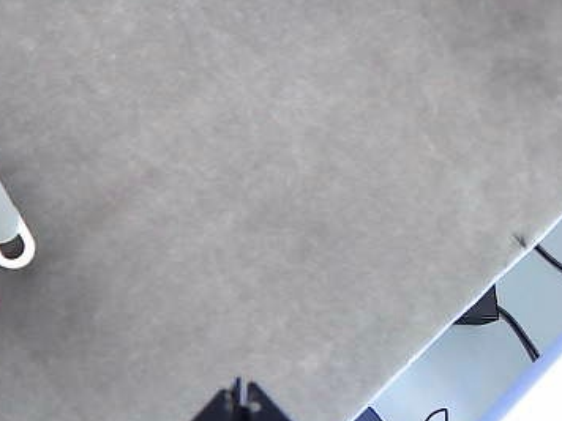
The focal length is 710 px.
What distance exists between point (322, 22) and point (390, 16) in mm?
45

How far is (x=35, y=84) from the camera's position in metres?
0.35

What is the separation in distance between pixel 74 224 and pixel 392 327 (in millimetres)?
166

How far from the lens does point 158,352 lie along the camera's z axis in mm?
323

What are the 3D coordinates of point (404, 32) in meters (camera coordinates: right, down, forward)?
(0.072, -0.104, 0.434)

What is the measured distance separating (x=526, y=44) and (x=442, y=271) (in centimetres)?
16.6

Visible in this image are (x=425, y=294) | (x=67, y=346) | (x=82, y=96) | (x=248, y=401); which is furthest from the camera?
(x=425, y=294)

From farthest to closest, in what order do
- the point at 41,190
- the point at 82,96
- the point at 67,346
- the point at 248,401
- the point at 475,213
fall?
1. the point at 475,213
2. the point at 82,96
3. the point at 41,190
4. the point at 67,346
5. the point at 248,401

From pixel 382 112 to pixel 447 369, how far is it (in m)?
1.11

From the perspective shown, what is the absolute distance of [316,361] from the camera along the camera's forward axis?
0.35m

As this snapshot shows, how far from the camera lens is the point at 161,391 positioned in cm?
31.8

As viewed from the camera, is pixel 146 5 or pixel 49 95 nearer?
pixel 49 95

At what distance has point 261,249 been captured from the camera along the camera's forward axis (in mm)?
358

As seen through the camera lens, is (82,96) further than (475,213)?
No

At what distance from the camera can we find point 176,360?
0.33 metres

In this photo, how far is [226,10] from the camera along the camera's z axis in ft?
1.31

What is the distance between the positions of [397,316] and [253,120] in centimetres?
12.7

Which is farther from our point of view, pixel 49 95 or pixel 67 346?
pixel 49 95

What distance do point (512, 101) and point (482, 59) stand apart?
3.1 cm

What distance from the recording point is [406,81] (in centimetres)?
42.3

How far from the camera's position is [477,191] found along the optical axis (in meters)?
0.41

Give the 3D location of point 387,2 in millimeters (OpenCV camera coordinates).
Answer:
(62, -122, 438)

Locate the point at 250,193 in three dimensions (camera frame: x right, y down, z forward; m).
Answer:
(-0.016, -0.009, 0.366)
